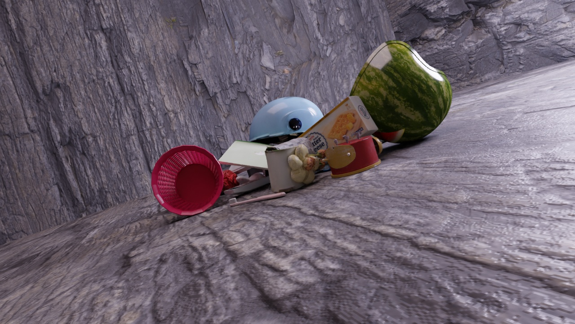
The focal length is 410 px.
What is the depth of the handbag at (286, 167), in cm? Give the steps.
Opposite edges: (268, 176), (319, 161)
Physical span across the view ≈ 12.6 cm
Apparent span = √((319 - 268)² + (176 - 161)²) = 53 px
Distance from the camera = focal length × physical span / apparent span = 410 × 12.6 / 53 = 97.5 cm
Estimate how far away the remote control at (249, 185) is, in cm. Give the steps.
Opposite edges: (224, 194), (269, 178)
Physical span across the view ≈ 13.7 cm
Apparent span = √((269 - 224)² + (194 - 178)²) = 48 px
Distance from the camera = focal length × physical span / apparent span = 410 × 13.7 / 48 = 117.0 cm
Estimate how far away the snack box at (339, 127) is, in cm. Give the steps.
Opposite edges: (313, 150), (366, 109)
Physical span across the view ≈ 17.4 cm
Apparent span = √((366 - 313)² + (150 - 109)²) = 67 px
Distance from the camera = focal length × physical span / apparent span = 410 × 17.4 / 67 = 106.5 cm
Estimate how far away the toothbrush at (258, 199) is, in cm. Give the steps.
Opposite edges: (229, 203), (285, 192)
Physical span across the view ≈ 13.2 cm
Apparent span = √((285 - 229)² + (203 - 192)²) = 57 px
Distance from the camera = focal length × physical span / apparent span = 410 × 13.2 / 57 = 94.9 cm
